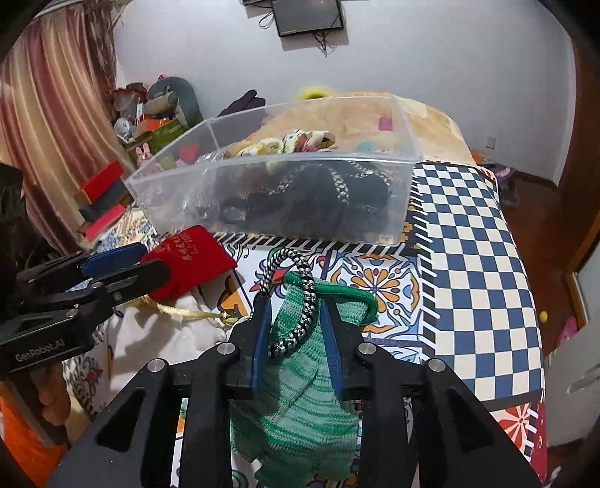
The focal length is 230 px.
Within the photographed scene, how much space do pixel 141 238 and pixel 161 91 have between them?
1.773 meters

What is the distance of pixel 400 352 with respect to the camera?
109 mm

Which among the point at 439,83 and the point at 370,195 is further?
the point at 439,83

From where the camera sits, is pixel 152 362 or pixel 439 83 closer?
pixel 152 362

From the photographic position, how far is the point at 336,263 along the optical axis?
159 millimetres

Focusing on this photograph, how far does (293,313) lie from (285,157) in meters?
0.088

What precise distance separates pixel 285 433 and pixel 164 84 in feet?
6.692

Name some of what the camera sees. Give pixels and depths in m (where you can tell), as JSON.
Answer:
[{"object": "green knitted pouch", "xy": [296, 398], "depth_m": 0.095}, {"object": "black-and-white cord", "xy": [296, 300]}, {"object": "red pouch", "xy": [191, 255], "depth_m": 0.145}]

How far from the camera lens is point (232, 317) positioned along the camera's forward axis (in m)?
0.146

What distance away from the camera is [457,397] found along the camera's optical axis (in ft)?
0.153

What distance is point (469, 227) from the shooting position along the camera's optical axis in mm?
151

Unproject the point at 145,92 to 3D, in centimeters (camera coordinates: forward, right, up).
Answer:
(130.6, -122.7, 130.0)

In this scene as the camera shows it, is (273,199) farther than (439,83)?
No

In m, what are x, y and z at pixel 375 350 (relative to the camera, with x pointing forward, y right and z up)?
(0.073, 0.029, -0.036)

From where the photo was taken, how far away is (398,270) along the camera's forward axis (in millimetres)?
144

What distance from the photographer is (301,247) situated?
176 mm

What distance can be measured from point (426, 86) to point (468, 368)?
1.592m

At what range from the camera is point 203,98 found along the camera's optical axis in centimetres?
140.7
